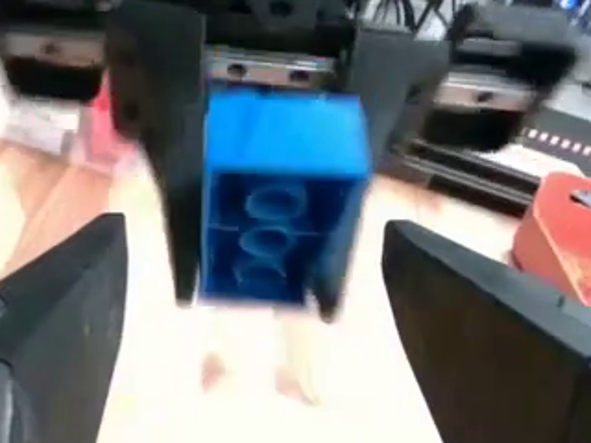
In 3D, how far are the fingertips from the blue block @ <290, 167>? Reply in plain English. Right now, the blue block @ <290, 167> is 1.6 centimetres from the gripper tips.
